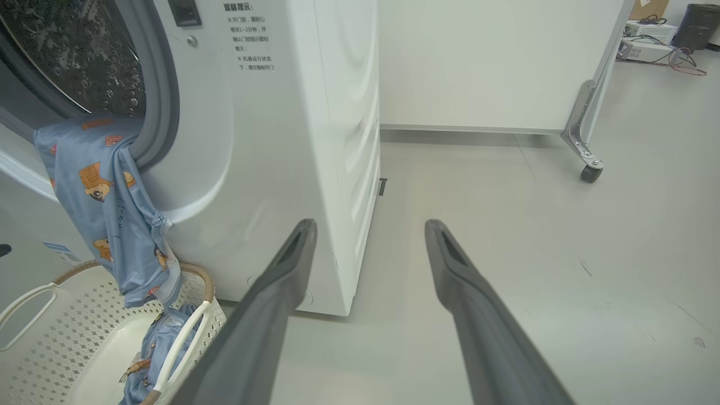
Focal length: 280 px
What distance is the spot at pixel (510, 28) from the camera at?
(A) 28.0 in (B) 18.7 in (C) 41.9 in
(A)

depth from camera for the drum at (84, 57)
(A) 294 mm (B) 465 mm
(B)

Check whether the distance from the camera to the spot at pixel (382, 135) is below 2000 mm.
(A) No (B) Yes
(B)

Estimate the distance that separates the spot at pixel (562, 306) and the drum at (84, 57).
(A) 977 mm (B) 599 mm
(A)

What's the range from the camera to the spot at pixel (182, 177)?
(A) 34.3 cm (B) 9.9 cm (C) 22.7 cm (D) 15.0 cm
(A)

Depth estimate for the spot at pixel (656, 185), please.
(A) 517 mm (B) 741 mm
(B)

